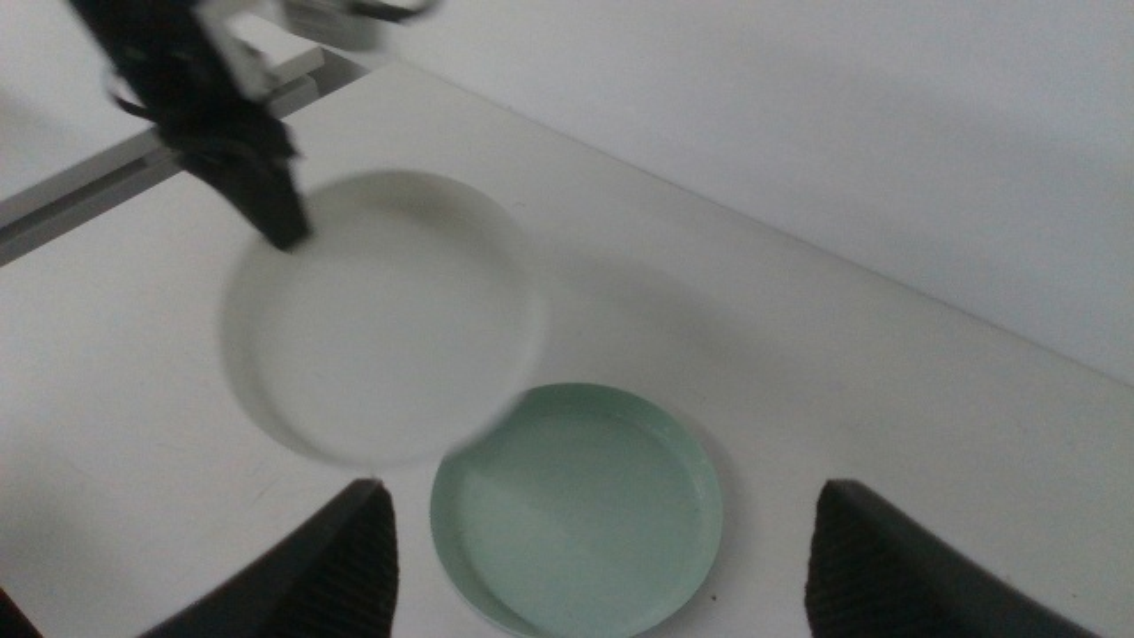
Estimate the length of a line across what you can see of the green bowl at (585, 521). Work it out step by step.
True size ~ 18.0 cm
Edges: (431, 510), (722, 510)
Apparent size = 722 - 431 = 291 px
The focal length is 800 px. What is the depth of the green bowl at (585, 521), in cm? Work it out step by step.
Distance = focal length * true size / apparent size = 800 * 18.0 / 291 = 49.5 cm
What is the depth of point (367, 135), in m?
0.806
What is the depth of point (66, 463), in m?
0.537
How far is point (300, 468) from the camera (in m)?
0.532
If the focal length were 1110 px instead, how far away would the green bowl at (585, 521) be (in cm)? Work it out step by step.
Distance = focal length * true size / apparent size = 1110 * 18.0 / 291 = 68.7 cm
